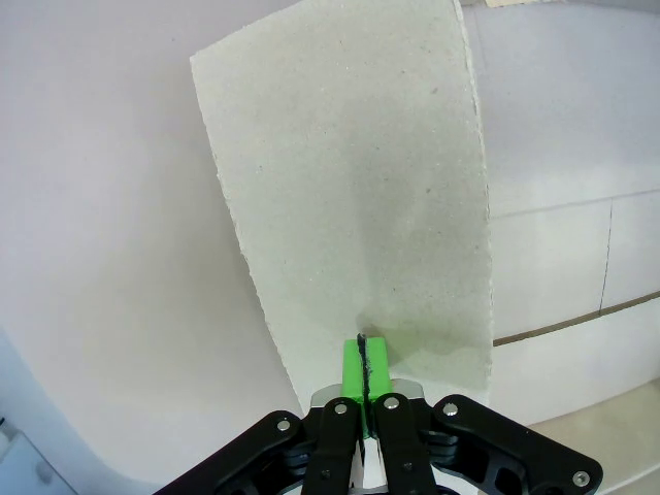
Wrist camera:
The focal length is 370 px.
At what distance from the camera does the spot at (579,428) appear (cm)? around 26.5 cm
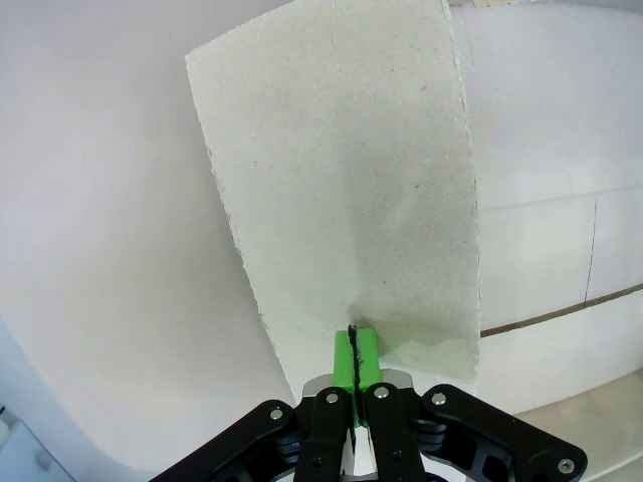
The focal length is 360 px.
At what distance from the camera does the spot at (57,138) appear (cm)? around 21.5 cm
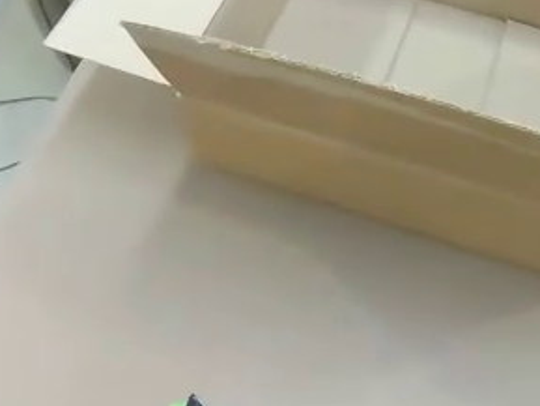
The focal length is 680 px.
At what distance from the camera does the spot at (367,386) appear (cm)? around 49.3 cm
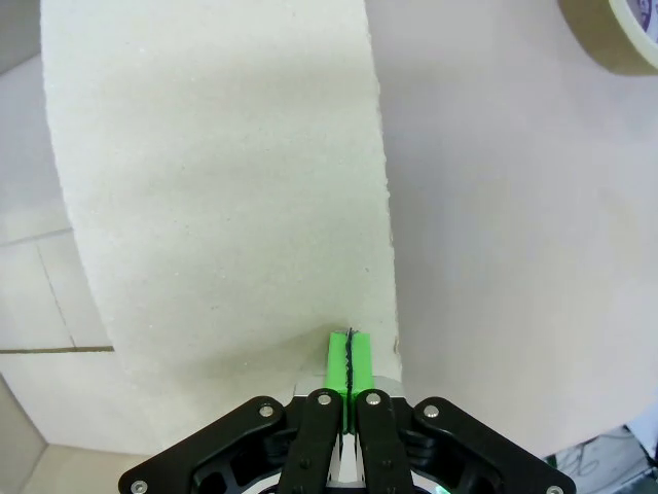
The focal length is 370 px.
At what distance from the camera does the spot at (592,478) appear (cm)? around 183.1 cm
